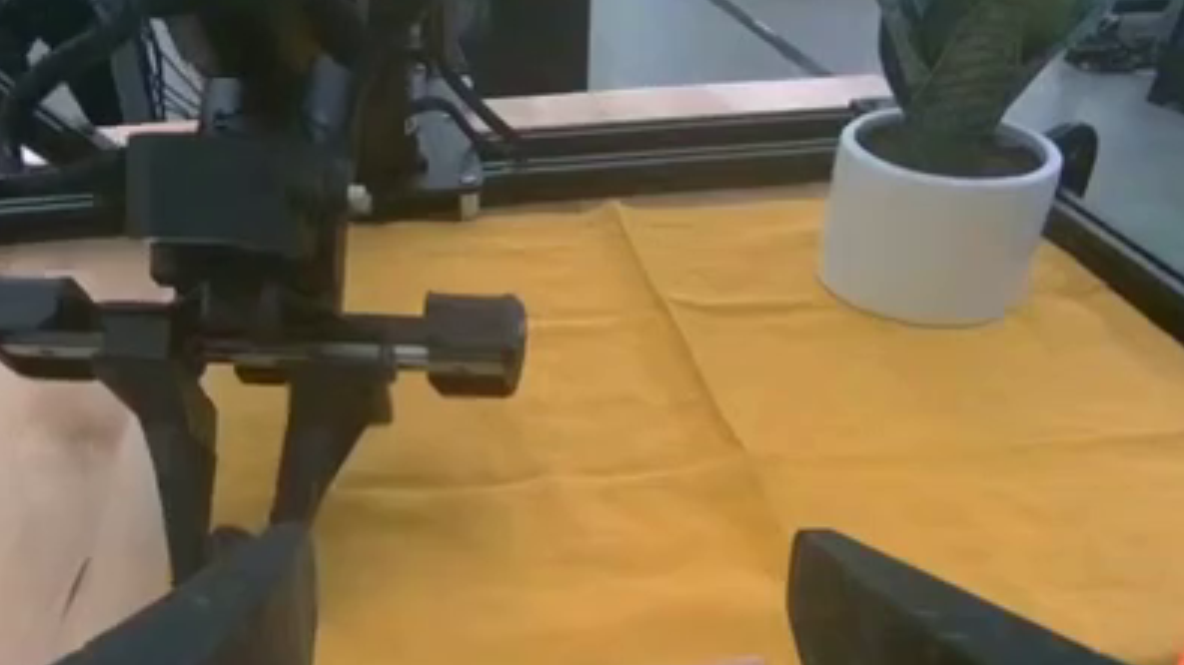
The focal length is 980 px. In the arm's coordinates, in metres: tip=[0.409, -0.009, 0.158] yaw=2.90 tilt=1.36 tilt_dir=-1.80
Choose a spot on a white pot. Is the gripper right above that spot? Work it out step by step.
White pot: at (933, 235)
Spot straight below the gripper: below the picture
Gap right in the picture ≈ 0.192 m
Gap up in the picture ≈ 0.332 m
Picture right, in the arm's axes = (cos(yaw), sin(yaw)) = (cos(2.90), sin(2.90)) = (-0.971, 0.239)
Picture up, in the arm's axes = (-sin(yaw), cos(yaw)) = (-0.239, -0.971)
Move = gap right × picture right + gap up × picture up = 0.192 × (-0.971, 0.239) + 0.332 × (-0.239, -0.971) = (-0.266, -0.276) m
Target = tip + move = (0.409, -0.009) + (-0.266, -0.276) = (0.143, -0.285) m
Length of the move = √((-0.266)² + (-0.276)²) = 0.383 m
Lined up (within 0.02 m)? 0.383 ≥ 0.02, so no
